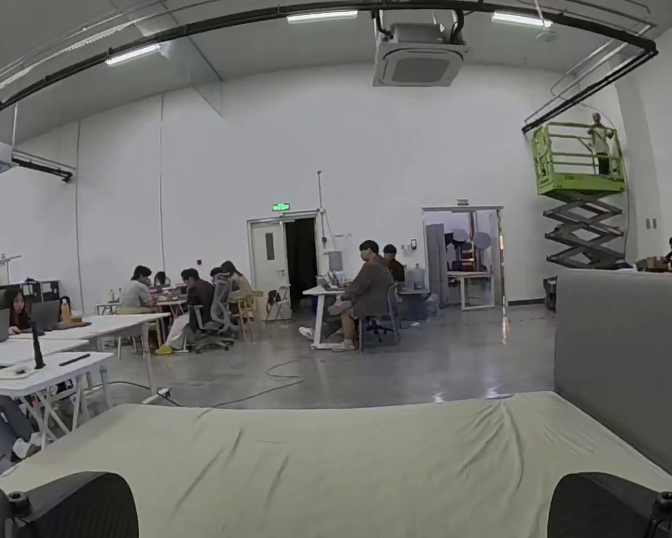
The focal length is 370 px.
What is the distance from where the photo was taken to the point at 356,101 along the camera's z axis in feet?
23.426

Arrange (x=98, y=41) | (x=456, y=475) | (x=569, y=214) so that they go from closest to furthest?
(x=456, y=475) < (x=98, y=41) < (x=569, y=214)

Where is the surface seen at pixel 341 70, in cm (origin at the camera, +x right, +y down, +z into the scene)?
(11.1, -420.6, 713.7)

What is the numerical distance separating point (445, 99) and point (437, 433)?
7.480m

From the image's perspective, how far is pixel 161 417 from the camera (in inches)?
52.86

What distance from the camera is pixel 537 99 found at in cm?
688.3

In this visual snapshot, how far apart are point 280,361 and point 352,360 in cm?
83.8

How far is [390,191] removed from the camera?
7153mm

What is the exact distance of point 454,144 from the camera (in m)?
7.056

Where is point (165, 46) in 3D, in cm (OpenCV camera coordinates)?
(-264.9, -352.4, 475.4)

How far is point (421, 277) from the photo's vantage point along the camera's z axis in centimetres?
694.2

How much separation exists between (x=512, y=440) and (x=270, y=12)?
4041mm

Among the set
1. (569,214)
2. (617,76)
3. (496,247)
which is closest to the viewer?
(617,76)

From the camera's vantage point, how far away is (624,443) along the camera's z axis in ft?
2.595

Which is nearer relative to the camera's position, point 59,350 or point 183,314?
point 59,350

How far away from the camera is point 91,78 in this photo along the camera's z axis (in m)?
5.776

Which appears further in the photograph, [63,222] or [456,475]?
[63,222]

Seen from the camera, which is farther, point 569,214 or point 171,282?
point 171,282

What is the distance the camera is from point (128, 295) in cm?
454.9

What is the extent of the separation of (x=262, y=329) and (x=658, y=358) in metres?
6.056

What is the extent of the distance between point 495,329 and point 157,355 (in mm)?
4881

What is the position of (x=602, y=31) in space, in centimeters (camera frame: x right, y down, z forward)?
(305.6, -284.4, 298.6)

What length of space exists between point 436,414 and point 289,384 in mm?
2211
